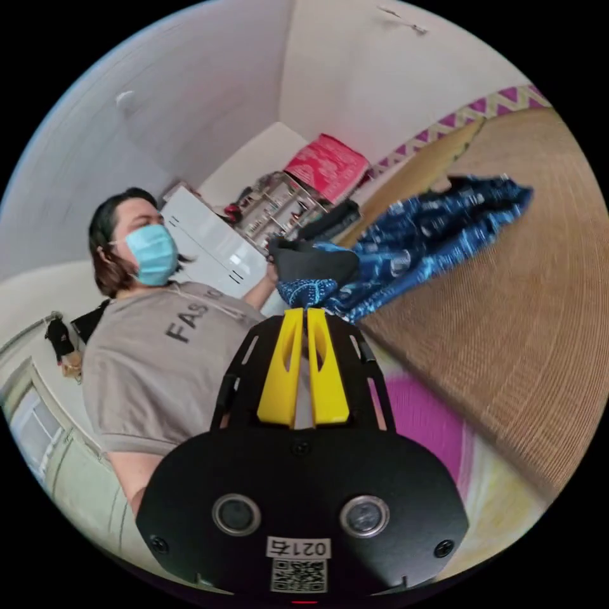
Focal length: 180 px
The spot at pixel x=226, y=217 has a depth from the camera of 8.7ft.
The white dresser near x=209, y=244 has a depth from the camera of 8.1ft.
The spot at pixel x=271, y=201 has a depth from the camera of 9.7ft.
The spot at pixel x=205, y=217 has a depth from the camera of 7.6ft.
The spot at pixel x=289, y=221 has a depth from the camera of 9.9ft.
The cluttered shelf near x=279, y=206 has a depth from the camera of 9.7ft.
